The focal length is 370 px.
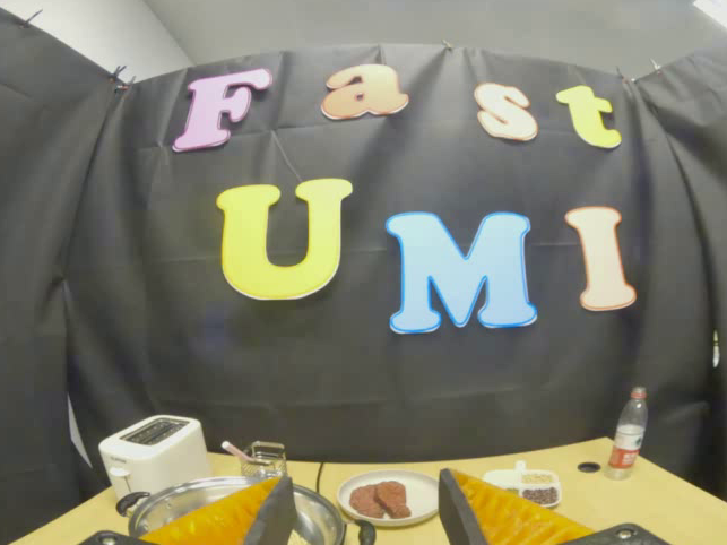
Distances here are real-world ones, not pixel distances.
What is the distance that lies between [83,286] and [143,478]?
723mm

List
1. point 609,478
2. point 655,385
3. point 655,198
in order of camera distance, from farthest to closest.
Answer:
point 655,198, point 655,385, point 609,478

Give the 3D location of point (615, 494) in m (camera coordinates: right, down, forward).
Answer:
(0.493, 0.477, 0.441)

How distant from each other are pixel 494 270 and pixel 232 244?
2.224 feet

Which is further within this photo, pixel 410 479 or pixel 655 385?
pixel 655 385

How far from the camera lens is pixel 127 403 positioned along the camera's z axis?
32.24 inches

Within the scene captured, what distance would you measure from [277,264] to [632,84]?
152.4cm

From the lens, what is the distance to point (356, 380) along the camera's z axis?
846 millimetres

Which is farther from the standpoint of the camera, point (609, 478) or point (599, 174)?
point (599, 174)

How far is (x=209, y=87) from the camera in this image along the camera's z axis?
3.365ft

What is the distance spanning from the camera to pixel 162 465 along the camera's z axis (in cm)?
47.9

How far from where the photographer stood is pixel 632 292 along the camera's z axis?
2.752 feet

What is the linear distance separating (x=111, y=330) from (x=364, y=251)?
30.16 inches

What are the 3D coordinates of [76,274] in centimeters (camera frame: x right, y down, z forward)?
(-87.9, -1.6, 85.2)

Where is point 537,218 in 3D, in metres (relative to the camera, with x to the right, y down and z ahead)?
(0.473, -0.174, 0.898)

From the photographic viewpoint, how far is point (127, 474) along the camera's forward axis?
41.7 cm

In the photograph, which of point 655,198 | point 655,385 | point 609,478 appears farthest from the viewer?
point 655,198

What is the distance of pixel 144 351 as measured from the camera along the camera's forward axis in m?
0.847

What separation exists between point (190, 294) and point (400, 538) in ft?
2.634

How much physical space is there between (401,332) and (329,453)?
40.6cm

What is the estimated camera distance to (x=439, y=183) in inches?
36.32

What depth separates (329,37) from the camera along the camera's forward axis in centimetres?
193.4

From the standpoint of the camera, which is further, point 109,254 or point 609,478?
point 109,254
